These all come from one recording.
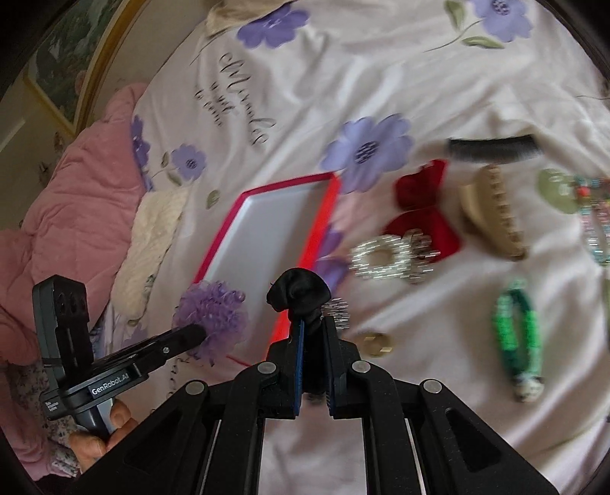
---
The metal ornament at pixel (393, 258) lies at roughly 9 inches from the camera.
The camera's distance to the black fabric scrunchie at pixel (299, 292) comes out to 5 inches.
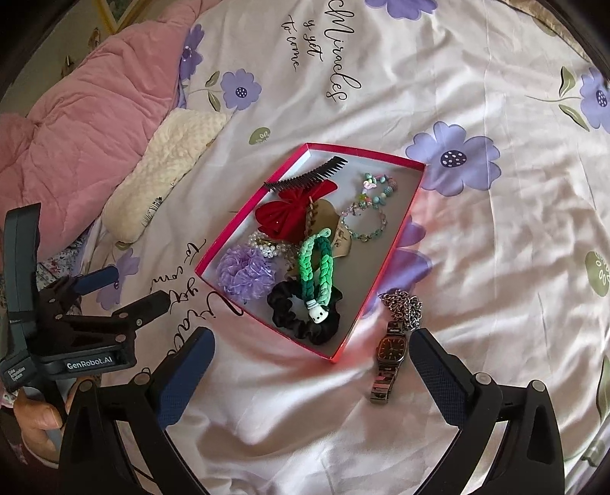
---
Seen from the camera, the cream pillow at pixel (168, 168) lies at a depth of 19 inches.
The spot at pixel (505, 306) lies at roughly 7 inches from the camera.
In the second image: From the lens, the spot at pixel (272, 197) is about 14 inches away.
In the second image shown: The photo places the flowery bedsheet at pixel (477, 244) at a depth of 9 inches.
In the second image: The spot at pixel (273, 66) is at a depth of 16 inches.
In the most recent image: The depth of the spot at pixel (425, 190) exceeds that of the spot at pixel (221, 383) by 4 inches.
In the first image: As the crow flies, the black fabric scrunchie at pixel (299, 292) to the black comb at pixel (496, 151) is 11 inches.
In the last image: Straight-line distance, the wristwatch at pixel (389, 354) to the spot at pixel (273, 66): 24 inches.
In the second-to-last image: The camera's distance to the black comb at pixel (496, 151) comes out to 8 inches.
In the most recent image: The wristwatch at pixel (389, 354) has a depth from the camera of 8 inches.
